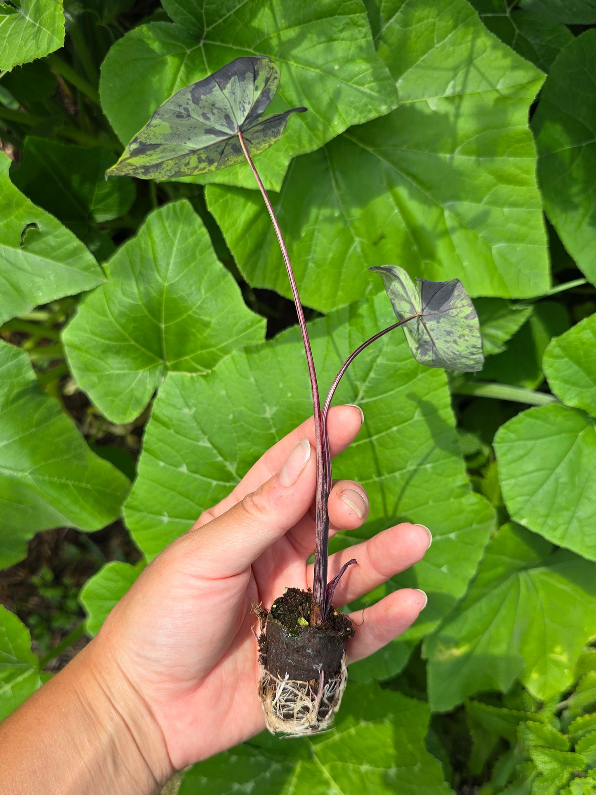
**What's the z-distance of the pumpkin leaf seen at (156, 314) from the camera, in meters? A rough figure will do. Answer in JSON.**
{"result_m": 0.45}

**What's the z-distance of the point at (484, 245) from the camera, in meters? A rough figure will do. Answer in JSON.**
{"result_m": 0.43}

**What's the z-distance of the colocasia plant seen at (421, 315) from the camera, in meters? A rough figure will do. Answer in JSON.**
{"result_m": 0.32}

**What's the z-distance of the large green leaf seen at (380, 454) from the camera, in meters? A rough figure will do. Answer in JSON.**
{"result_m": 0.41}

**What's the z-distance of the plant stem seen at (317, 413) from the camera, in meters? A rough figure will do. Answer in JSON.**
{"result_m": 0.32}

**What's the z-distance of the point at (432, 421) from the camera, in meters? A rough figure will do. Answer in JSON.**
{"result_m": 0.40}

